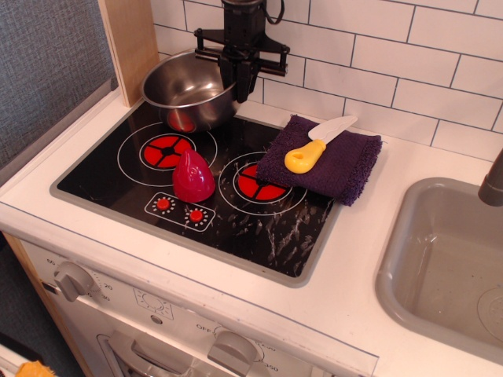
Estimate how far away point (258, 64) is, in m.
0.49
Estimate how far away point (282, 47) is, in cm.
47.8
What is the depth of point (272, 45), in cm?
47.9
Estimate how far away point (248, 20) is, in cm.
45.7
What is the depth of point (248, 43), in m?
0.47
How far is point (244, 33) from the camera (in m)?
0.47
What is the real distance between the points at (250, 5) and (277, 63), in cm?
6.8
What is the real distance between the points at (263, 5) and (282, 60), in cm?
5.8
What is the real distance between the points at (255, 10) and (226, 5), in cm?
3.0
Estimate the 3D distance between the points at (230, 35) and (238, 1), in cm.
3.8
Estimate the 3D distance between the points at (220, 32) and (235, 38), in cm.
3.0
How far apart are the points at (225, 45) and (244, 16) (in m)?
0.04
